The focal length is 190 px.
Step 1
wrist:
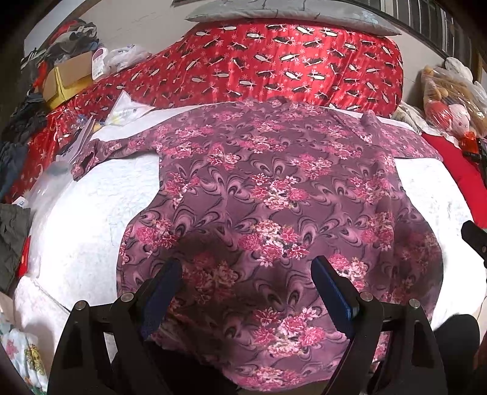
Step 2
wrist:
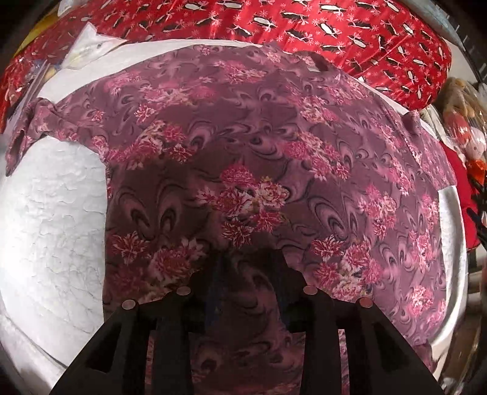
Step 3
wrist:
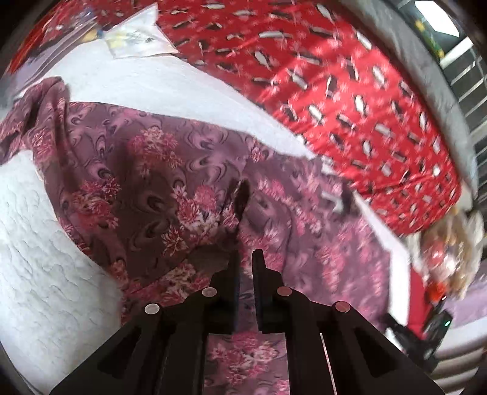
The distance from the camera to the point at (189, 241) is 5.8 inches.
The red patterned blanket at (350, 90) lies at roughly 10.9 inches from the camera.
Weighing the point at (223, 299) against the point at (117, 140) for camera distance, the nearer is the point at (223, 299).
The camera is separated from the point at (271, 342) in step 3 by 5.5 inches.
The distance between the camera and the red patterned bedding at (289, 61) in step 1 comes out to 18.4 inches.
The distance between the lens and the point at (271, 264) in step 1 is 7.5 inches.
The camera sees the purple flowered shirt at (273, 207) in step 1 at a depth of 9.0 inches.
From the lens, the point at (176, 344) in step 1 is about 5.7 inches away.
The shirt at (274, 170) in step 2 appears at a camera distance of 5.5 inches.
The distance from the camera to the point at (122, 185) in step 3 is 5.3 inches.
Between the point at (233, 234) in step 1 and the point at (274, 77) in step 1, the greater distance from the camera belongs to the point at (274, 77) in step 1.
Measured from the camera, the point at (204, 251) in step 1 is 7.8 inches away.
